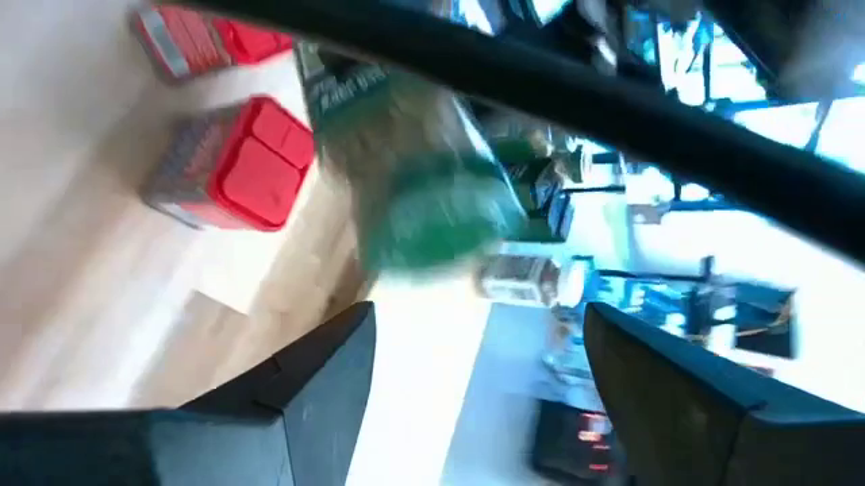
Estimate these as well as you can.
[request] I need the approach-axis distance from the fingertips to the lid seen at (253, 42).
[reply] 0.147m.
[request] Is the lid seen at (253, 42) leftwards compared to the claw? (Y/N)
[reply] Y.
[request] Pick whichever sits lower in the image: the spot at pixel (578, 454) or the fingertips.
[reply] The spot at pixel (578, 454).
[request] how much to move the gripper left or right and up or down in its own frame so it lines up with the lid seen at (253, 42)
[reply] Left by 0.106m; up by 0.075m.
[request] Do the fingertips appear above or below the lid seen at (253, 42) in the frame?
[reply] Below.
